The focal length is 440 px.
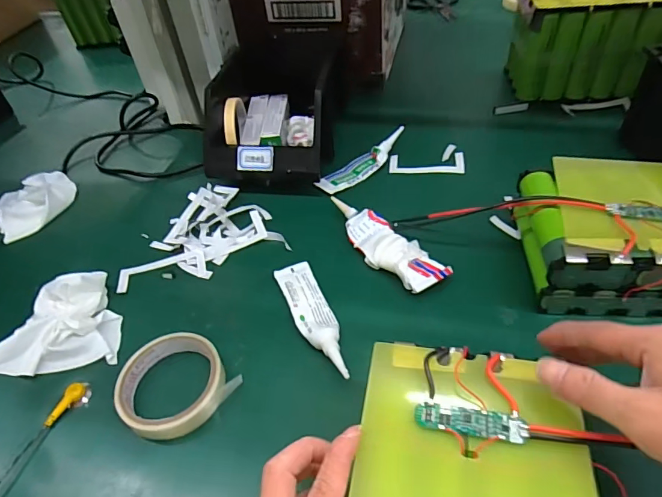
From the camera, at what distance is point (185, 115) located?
2.414ft

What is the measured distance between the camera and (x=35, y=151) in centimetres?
83.5

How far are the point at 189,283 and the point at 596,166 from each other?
452 mm

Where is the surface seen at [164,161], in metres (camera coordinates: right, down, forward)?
(-0.258, -0.134, 0.684)

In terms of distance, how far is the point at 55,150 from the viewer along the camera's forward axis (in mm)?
836

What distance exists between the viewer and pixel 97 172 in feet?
2.21

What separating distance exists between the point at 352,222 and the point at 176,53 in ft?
1.30

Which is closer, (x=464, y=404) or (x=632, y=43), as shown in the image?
(x=464, y=404)

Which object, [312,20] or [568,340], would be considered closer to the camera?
[568,340]

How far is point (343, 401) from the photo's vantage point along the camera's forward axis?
0.36 m

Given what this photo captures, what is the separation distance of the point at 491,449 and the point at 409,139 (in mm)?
475

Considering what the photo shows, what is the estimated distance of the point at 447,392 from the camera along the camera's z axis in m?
0.30

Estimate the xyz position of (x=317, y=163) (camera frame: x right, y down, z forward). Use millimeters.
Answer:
(-18, -107, 559)

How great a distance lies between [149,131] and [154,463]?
0.57m

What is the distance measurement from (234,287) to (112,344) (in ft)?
0.43

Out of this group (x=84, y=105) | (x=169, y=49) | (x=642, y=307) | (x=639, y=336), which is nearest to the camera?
(x=639, y=336)

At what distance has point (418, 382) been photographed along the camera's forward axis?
11.96 inches

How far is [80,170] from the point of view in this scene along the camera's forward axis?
2.231 ft

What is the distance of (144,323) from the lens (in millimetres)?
461

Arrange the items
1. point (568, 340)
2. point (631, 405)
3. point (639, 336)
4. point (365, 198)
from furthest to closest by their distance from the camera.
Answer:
point (365, 198) > point (568, 340) > point (639, 336) > point (631, 405)

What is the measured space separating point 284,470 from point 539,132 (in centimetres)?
58.9

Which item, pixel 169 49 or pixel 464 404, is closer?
pixel 464 404

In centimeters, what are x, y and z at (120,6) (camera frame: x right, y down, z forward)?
(-30.0, -34.4, 62.8)
